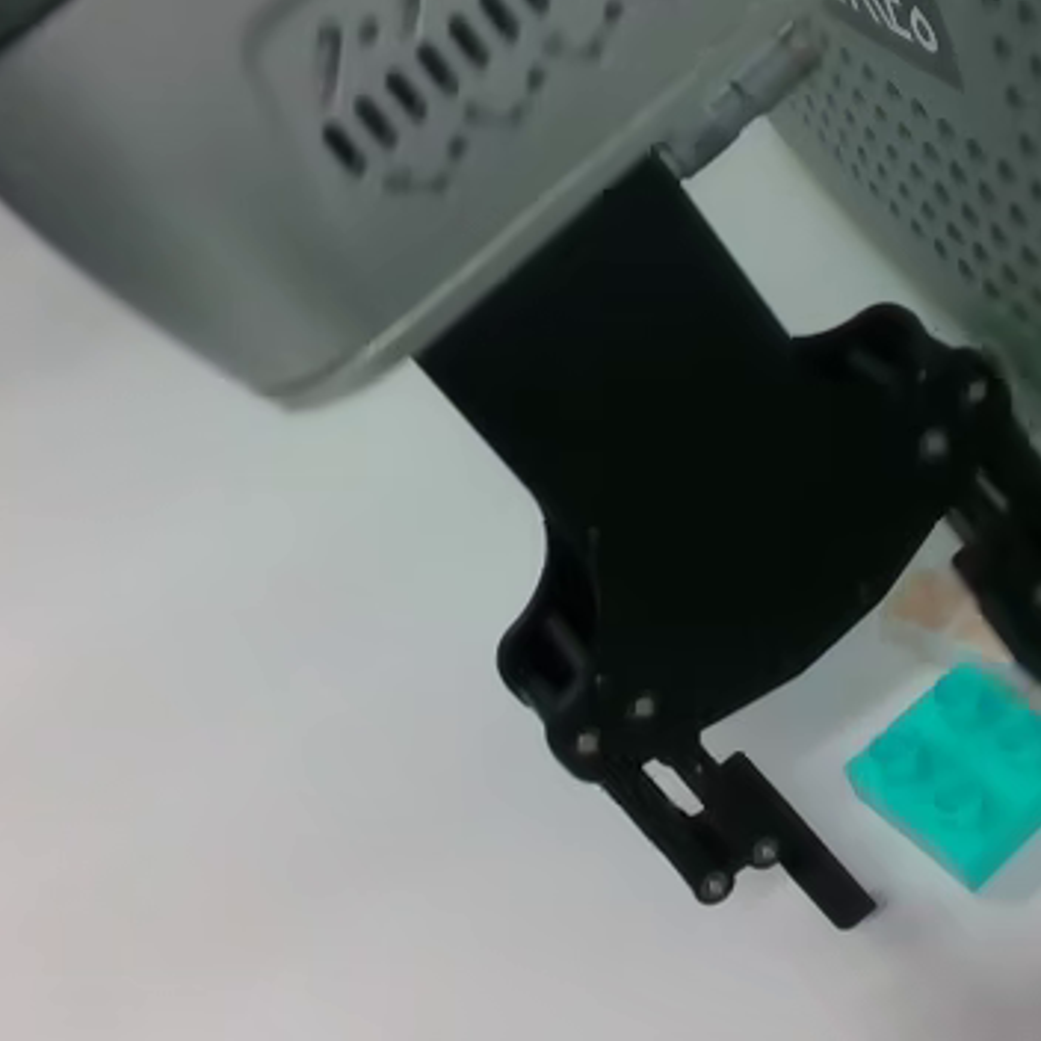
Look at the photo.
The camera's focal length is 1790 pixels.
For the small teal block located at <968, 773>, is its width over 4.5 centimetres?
no
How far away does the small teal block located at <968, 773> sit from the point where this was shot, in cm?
31.6 centimetres
